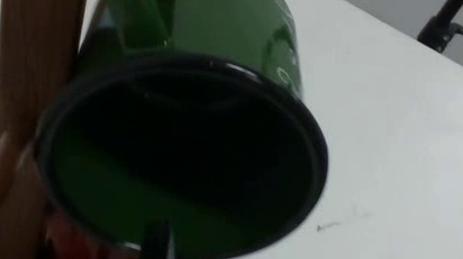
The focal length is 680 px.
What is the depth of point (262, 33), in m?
0.20
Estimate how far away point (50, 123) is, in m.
0.20
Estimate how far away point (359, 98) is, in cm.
59.5
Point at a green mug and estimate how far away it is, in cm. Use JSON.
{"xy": [180, 125], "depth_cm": 26.0}
